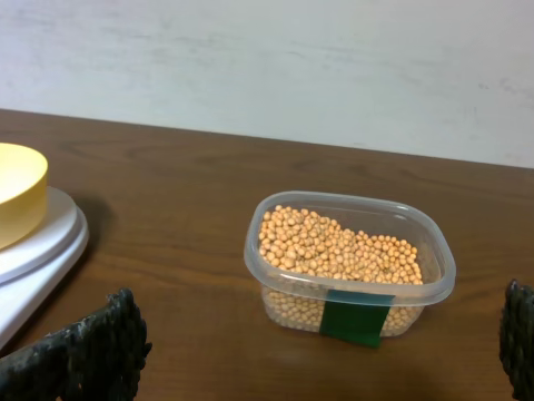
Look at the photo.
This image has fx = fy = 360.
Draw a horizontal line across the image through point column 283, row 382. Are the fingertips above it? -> Yes.
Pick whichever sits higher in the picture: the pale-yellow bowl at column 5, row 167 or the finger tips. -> The pale-yellow bowl at column 5, row 167 is higher in the picture.
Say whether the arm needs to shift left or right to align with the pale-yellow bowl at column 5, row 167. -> Confirmed: left.
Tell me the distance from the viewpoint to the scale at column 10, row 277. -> Somewhere near 26.7 centimetres.
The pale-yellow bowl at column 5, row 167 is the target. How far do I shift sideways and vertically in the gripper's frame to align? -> Shift 27.3 centimetres left and 3.4 centimetres down.
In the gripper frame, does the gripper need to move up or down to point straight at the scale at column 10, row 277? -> Shift down.
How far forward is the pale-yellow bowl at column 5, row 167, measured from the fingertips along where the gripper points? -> It's 22.3 centimetres.
